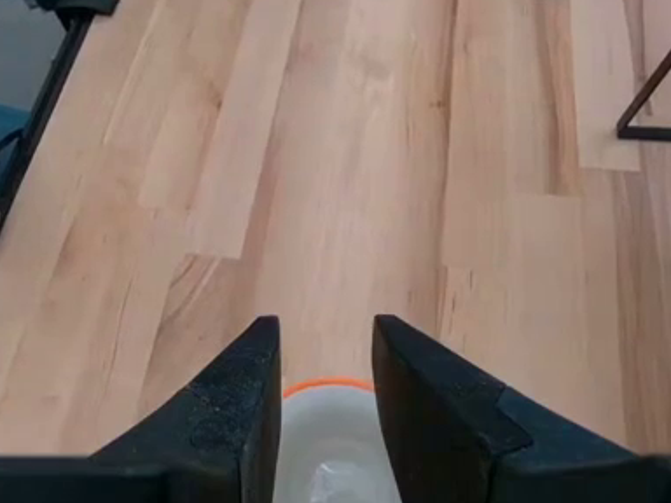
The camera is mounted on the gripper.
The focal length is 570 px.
* **camera proximity point (123, 404) vs point (184, 4):** Point (123, 404).
* **point (439, 474) vs point (138, 386) farther:** Point (138, 386).
* **camera range to point (348, 149):** 440 mm.
* **Euclidean distance point (123, 404) to point (184, 4):** 369 mm.
* **depth reading for point (210, 325):** 380 mm.
